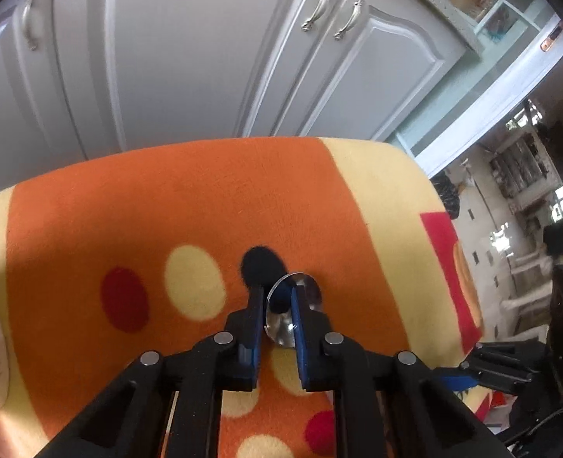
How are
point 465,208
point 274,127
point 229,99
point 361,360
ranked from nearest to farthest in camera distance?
point 361,360 < point 229,99 < point 274,127 < point 465,208

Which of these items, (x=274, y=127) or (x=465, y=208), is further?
(x=465, y=208)

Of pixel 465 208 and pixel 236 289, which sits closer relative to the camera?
pixel 236 289

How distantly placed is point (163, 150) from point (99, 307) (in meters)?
0.11

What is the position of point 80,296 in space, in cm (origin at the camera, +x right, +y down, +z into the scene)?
(-10.7, 3.5, 9.0)

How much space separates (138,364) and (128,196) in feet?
0.33

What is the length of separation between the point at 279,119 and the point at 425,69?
0.43 meters

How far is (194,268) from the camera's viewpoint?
0.12 metres

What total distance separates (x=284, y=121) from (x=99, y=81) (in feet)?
1.38

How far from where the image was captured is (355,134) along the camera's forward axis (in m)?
0.69

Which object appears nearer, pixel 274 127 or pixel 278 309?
pixel 278 309

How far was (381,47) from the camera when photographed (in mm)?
370

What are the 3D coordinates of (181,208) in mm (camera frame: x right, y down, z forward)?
(-59, -12, 132)

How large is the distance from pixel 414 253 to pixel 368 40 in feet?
1.44

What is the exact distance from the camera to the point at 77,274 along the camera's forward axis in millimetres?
94

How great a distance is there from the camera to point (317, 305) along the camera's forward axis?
123 mm

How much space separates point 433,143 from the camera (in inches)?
24.56

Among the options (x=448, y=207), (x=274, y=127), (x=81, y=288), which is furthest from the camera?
(x=448, y=207)

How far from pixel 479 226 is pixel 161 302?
2111 millimetres

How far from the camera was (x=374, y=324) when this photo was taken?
14.4 centimetres

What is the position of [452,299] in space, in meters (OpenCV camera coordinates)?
(0.170, 0.068, 0.185)

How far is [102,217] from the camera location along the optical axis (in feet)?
0.37

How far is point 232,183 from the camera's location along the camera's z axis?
15.2 cm
